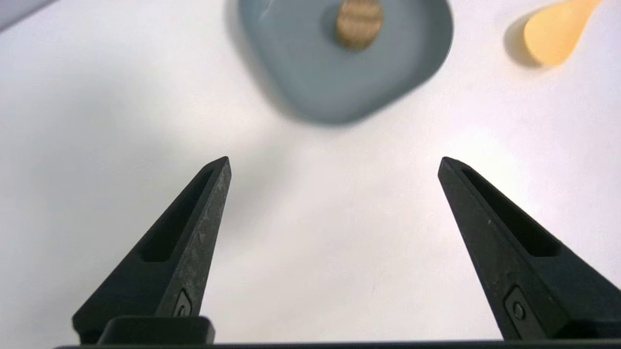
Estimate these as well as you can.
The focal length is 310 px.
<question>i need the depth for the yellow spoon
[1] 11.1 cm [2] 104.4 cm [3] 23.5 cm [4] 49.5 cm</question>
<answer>[3]</answer>
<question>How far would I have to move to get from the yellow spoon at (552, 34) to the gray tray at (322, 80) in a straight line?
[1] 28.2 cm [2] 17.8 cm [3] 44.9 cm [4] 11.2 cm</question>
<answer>[2]</answer>
